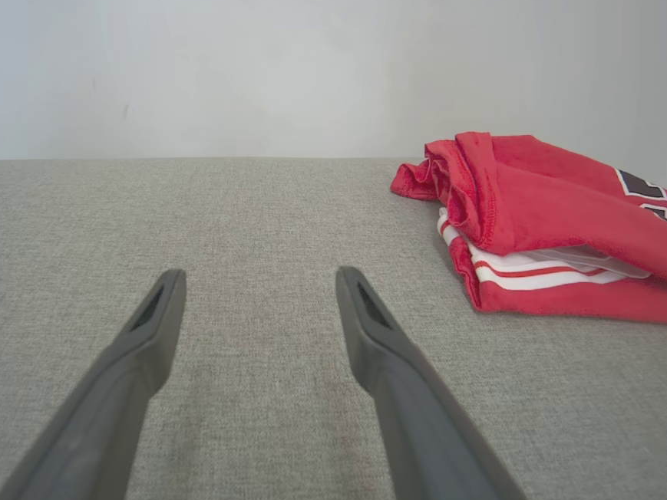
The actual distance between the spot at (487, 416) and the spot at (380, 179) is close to 223mm.
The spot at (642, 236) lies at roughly 227mm from the camera.
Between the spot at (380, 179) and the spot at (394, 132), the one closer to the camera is the spot at (380, 179).
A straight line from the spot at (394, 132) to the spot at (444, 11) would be 148mm long.
